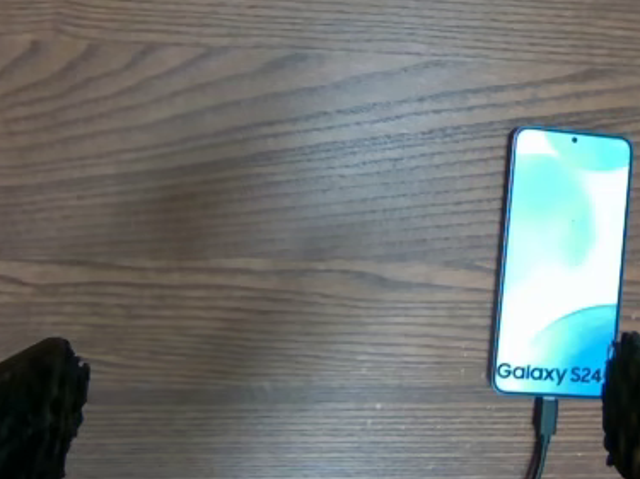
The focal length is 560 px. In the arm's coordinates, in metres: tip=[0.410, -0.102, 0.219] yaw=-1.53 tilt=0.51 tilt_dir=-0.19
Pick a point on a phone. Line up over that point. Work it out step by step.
Phone: at (564, 230)
Spot straight below the gripper: (298, 246)
Offset right in the image ≈ 0.157 m
Offset up in the image ≈ 0.010 m
Image right, in the arm's axes = (cos(yaw), sin(yaw)) = (cos(-1.53), sin(-1.53)) = (0.041, -0.999)
Image up, in the arm's axes = (-sin(yaw), cos(yaw)) = (0.999, 0.041)
Move = offset right × image right + offset up × image up = 0.157 × (0.041, -0.999) + 0.010 × (0.999, 0.041) = (0.016, -0.156) m
Target = tip + move = (0.410, -0.102) + (0.016, -0.156) = (0.426, -0.258) m
Length of the move = √(0.016² + (-0.156)²) = 0.157 m
Lined up before moving (within 0.02 m)? 0.157 ≥ 0.02, so no
